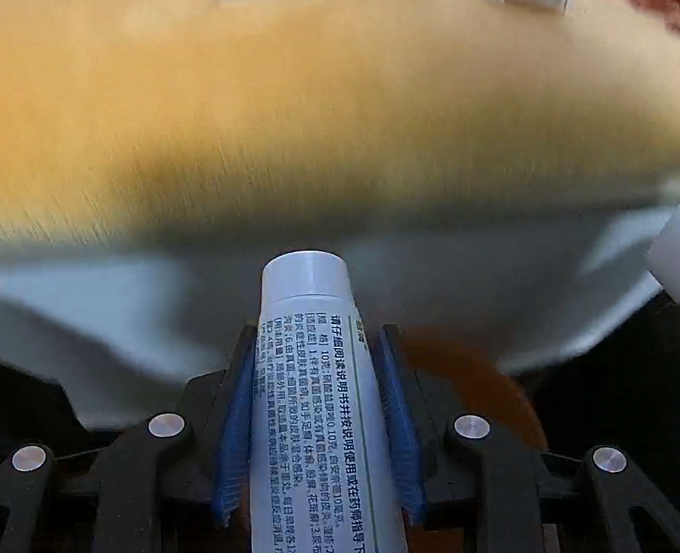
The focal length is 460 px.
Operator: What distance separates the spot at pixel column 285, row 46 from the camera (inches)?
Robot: Around 6.2 inches.
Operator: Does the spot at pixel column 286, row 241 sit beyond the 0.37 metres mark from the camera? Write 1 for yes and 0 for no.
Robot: 0
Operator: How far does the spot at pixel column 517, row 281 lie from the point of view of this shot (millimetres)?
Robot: Around 343 millimetres.
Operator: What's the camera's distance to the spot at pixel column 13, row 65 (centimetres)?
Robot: Around 13.5 centimetres.
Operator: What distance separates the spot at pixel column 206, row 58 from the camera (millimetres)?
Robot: Around 153 millimetres.
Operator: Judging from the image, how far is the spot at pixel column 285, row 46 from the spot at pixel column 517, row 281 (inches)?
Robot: Around 10.2 inches.
